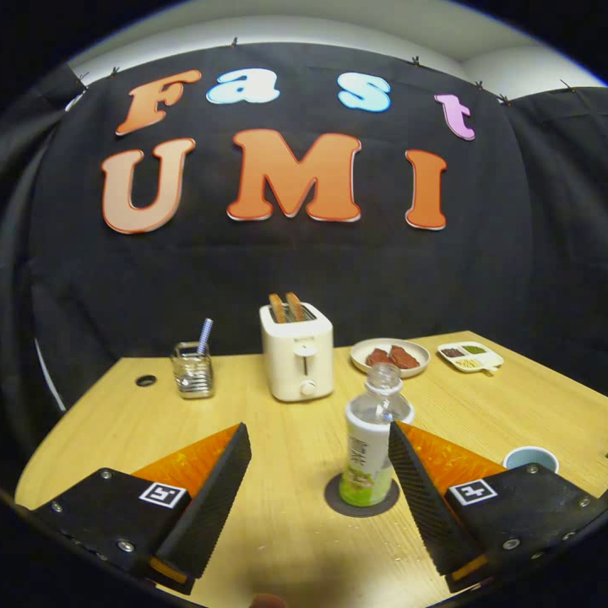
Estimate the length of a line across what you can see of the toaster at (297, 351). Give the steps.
Physical span ≈ 12.4 cm
Opposite edges: (264, 355), (332, 348)
Apparent span = √((332 - 264)² + (355 - 348)²) = 68 px
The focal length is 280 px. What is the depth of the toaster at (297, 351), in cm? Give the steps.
Depth = focal length × physical span / apparent span = 280 × 12.4 / 68 = 51.1 cm
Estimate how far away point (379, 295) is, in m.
0.812
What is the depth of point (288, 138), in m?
0.614
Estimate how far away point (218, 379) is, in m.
0.567
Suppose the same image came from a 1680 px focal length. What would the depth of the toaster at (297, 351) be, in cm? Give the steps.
Depth = focal length × physical span / apparent span = 1680 × 12.4 / 68 = 306.4 cm
